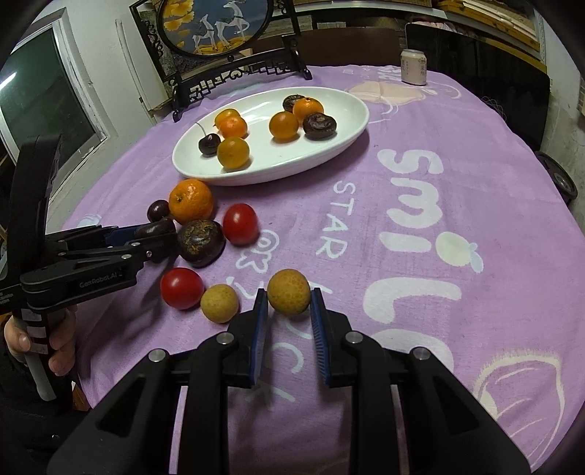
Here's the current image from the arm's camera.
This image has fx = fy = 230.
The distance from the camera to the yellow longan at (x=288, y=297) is eleven centimetres.
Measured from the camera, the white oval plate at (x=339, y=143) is eighteen centimetres away.
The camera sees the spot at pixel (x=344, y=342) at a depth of seven centimetres.
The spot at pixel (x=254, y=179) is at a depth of nineteen centimetres.
